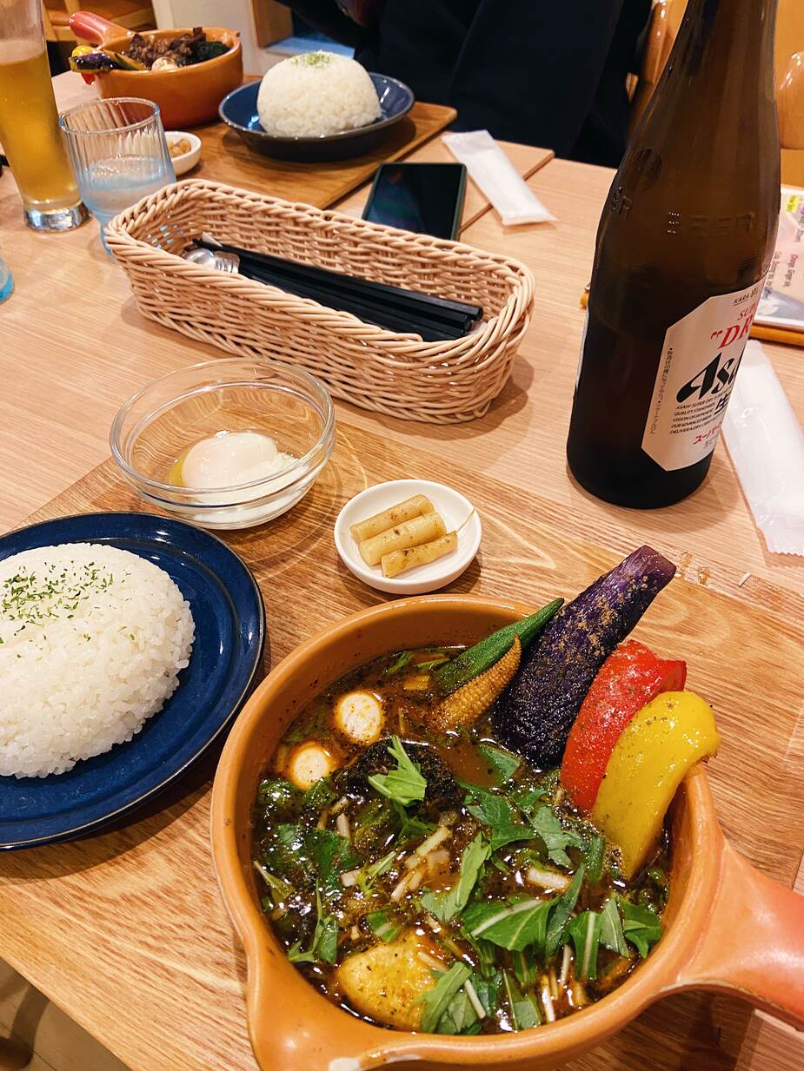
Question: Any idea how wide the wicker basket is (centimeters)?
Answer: 9.5 cm

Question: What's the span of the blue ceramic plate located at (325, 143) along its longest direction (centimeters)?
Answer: 14.7 cm

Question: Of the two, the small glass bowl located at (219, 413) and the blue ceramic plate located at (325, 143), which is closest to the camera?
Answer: the small glass bowl

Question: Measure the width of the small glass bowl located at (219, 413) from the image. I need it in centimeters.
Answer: 9.5 cm

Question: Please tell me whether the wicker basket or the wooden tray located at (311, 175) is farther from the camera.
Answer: the wooden tray

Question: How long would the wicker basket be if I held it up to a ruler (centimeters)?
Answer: 25.9 cm

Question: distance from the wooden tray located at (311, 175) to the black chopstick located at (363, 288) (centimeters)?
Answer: 27.0 cm

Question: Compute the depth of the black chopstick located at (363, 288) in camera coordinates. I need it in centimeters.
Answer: 61.3 cm

